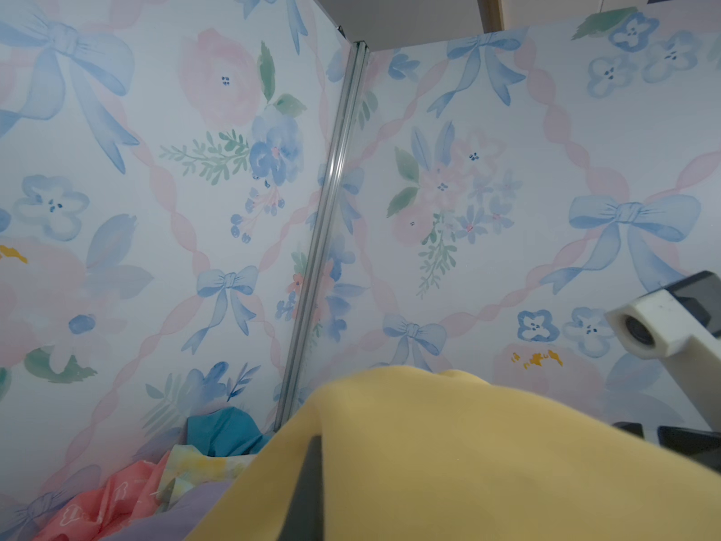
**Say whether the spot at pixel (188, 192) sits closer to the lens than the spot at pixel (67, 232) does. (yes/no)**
no

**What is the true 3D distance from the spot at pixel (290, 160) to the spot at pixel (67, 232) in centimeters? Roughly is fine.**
about 42 cm

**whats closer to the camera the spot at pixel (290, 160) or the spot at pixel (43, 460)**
the spot at pixel (43, 460)

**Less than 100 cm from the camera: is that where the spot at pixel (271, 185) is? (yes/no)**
yes

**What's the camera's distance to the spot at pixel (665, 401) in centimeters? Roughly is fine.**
about 49 cm

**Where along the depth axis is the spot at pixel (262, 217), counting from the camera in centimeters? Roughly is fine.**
about 62 cm

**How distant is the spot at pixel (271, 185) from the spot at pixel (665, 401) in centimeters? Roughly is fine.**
about 74 cm

